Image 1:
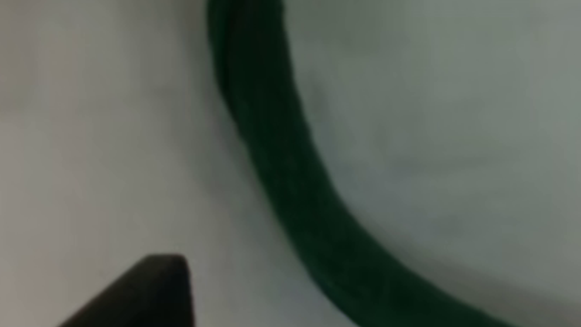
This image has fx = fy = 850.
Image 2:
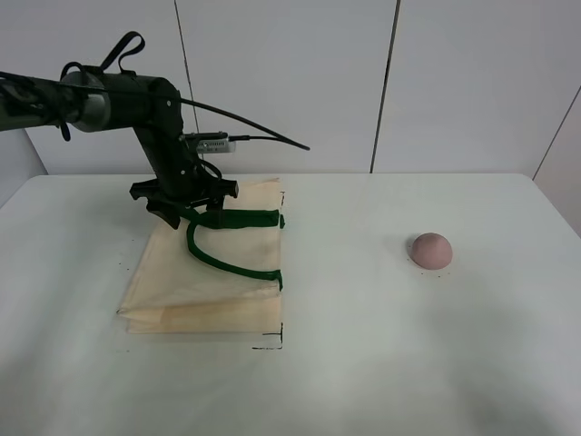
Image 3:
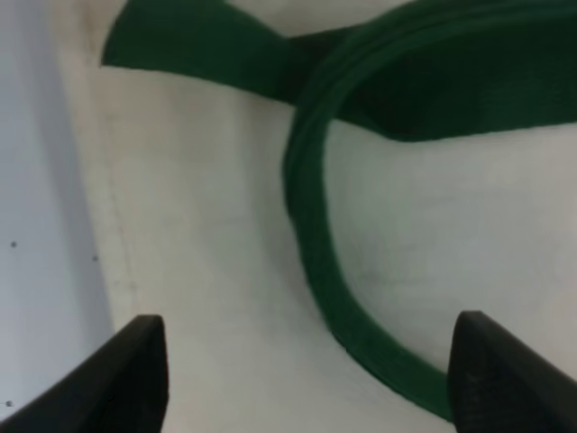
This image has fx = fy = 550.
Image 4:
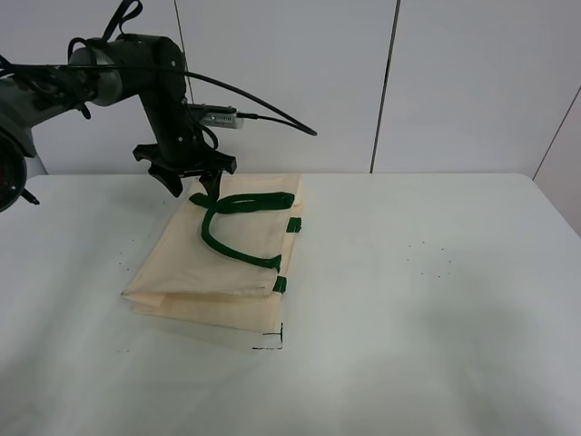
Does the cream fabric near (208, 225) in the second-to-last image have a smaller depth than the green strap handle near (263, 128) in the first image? No
